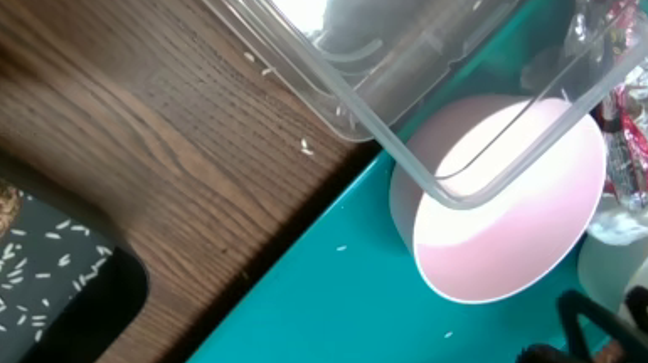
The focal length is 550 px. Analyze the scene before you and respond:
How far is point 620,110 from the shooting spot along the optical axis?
316 millimetres

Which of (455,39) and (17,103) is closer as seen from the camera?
(17,103)

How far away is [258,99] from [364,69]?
0.06 meters

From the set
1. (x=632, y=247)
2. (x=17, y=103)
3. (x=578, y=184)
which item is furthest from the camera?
(x=632, y=247)

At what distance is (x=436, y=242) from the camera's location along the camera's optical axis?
34.0 cm

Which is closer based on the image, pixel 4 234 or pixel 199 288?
pixel 4 234

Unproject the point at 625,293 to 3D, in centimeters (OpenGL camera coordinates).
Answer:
(19.5, -7.3, -38.5)

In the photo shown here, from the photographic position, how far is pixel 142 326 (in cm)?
29.2

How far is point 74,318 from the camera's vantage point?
26.1 cm

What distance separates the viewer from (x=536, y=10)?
1.031 ft

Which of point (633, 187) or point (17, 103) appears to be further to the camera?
point (633, 187)

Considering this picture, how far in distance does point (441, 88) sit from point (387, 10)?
58 mm

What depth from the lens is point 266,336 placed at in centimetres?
33.1

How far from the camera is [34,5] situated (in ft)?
0.67

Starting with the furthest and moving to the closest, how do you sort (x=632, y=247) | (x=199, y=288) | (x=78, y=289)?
1. (x=632, y=247)
2. (x=199, y=288)
3. (x=78, y=289)

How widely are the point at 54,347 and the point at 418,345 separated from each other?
243mm

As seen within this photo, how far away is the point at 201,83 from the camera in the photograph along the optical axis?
0.25 metres

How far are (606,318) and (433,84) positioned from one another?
17.7 cm

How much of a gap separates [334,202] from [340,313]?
0.09 metres

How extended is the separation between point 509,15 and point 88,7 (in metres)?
0.22

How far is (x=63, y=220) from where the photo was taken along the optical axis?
0.800 feet

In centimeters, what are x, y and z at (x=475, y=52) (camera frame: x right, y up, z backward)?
(8.0, 7.0, -30.7)

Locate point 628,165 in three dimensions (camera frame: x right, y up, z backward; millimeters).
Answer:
(165, 9, -321)
